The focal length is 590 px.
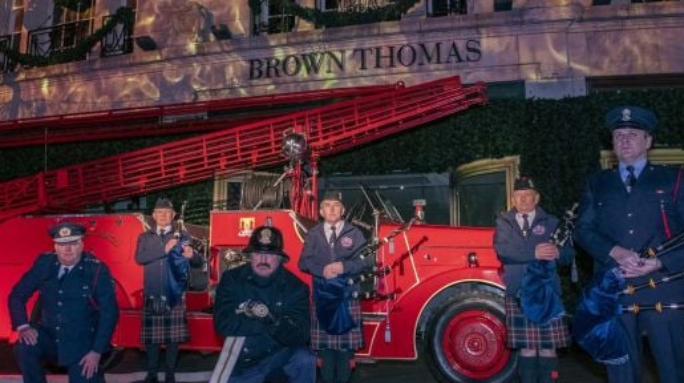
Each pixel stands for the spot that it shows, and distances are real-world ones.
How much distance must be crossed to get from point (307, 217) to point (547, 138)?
472cm

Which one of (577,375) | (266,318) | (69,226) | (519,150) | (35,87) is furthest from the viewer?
(35,87)

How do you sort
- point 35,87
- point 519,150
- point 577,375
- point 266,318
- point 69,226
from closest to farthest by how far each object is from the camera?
1. point 266,318
2. point 69,226
3. point 577,375
4. point 519,150
5. point 35,87

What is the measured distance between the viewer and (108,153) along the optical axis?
1159 cm

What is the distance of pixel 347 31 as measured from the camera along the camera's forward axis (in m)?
10.7

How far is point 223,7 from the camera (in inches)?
454

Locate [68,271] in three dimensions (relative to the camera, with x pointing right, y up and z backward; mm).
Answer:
(-2278, -668, -4883)

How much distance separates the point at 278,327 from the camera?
3784 millimetres

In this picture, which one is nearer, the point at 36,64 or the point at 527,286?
the point at 527,286

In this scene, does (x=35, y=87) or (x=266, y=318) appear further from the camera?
(x=35, y=87)

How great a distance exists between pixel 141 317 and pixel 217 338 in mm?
917

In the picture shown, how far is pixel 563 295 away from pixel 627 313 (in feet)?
18.6

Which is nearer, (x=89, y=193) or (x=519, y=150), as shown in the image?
(x=89, y=193)

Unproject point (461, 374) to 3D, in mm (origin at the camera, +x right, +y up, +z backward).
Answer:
(1137, -1740, -5711)

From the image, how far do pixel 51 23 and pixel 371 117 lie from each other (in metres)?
9.53

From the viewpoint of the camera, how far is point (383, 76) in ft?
34.7

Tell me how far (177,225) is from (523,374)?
3817 mm

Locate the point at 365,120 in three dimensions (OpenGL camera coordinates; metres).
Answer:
(0.29, 0.88, -7.31)

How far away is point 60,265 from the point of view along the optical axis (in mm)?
4927

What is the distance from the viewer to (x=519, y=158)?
9.48 m

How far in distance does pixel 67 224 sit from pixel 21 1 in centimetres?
1117

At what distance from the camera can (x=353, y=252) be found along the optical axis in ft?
18.0

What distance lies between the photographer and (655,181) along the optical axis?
360 cm
